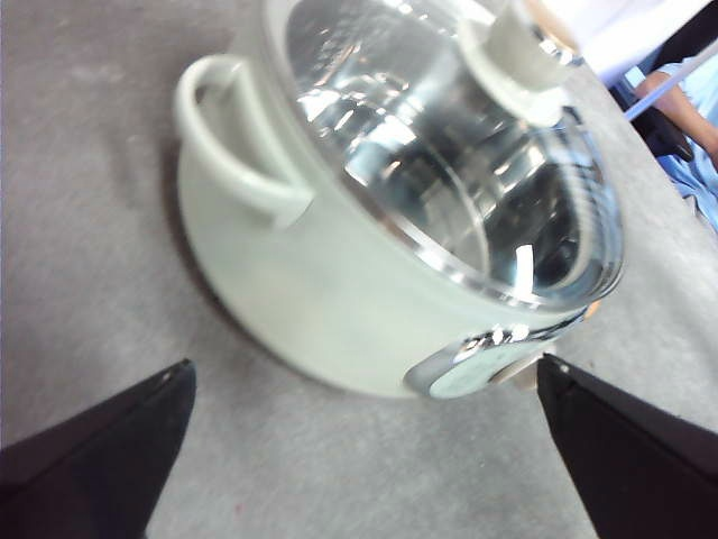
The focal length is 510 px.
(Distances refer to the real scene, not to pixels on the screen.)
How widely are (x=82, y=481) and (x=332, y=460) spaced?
0.700 feet

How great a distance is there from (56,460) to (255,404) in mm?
202

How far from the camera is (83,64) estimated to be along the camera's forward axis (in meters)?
0.33

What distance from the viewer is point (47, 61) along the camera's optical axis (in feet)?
1.05

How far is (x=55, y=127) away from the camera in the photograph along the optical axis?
30.0 cm

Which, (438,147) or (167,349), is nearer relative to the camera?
(167,349)

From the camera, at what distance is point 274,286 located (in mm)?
239

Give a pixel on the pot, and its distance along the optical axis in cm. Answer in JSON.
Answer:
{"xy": [327, 303], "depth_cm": 23.0}

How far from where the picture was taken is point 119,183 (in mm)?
304

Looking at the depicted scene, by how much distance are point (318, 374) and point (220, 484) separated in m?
0.07

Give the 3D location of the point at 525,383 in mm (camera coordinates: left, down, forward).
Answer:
(-87, 62, 281)

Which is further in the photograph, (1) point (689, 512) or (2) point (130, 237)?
(2) point (130, 237)

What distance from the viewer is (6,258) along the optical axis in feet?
0.82

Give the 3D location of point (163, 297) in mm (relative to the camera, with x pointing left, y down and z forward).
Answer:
(113, 15, 283)

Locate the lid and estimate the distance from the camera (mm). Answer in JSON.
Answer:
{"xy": [448, 167], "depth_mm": 395}

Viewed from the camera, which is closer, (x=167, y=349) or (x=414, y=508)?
(x=167, y=349)

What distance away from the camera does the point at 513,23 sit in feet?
0.76

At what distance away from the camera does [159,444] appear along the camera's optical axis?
0.365 ft

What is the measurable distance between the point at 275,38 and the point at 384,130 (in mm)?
172
